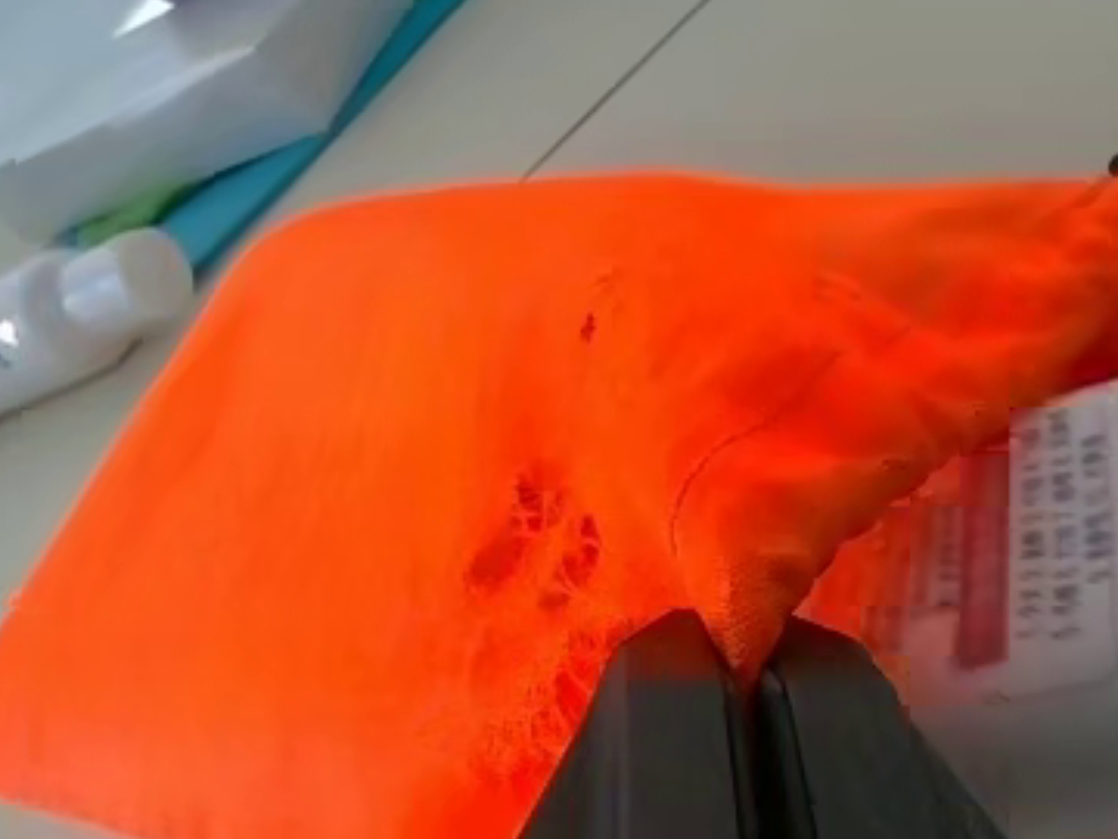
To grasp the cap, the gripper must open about 2.7 centimetres.
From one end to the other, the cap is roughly 3.9 centimetres.
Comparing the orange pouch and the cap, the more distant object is the cap.
